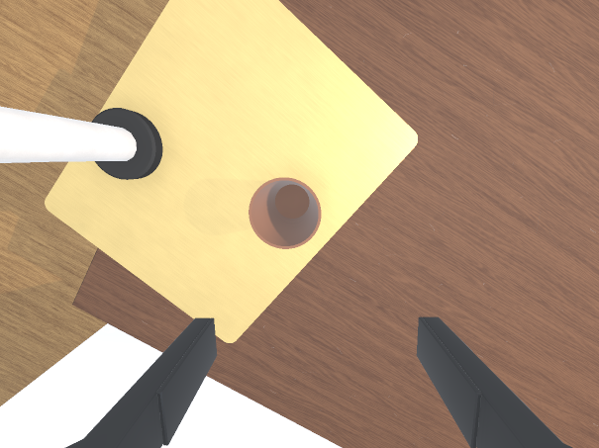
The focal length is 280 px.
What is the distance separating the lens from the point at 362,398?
45.5 centimetres

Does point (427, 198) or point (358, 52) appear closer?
point (358, 52)

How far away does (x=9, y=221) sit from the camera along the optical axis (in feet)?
4.17

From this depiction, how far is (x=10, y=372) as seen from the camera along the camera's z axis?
1.45 meters

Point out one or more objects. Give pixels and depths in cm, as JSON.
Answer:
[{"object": "cup", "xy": [284, 213], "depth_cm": 39.1}]

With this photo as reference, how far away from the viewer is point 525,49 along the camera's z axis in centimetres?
33.8

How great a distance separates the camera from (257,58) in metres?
0.35

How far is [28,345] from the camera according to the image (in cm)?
140.7

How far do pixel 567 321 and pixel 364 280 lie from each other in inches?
12.21

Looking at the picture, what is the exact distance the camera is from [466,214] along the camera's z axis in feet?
1.25

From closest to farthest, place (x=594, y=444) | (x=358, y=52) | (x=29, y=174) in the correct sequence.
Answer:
(x=358, y=52) → (x=594, y=444) → (x=29, y=174)

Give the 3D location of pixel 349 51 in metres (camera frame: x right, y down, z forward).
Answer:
(0.062, -0.212, 0.349)

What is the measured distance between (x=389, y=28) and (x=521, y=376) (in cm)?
54.3

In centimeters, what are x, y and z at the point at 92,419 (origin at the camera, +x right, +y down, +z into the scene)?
(-35.9, 34.1, 48.8)

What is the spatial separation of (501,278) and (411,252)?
13.8cm

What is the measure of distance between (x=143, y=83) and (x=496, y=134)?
46.1 centimetres

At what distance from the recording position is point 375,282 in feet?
1.35

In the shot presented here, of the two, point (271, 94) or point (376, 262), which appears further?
point (376, 262)
